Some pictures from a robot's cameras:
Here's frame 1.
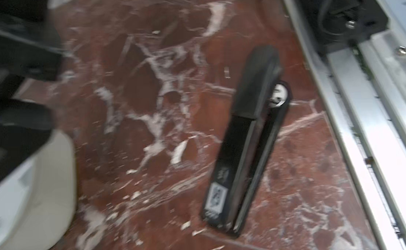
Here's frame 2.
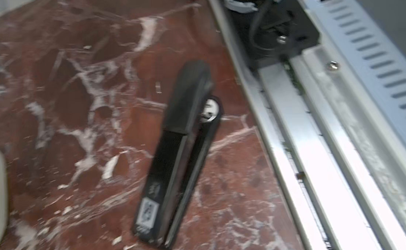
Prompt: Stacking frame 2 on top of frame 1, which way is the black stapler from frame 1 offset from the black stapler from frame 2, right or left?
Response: right

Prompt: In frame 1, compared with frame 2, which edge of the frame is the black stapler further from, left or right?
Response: left

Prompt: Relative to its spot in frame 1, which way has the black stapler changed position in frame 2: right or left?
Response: left

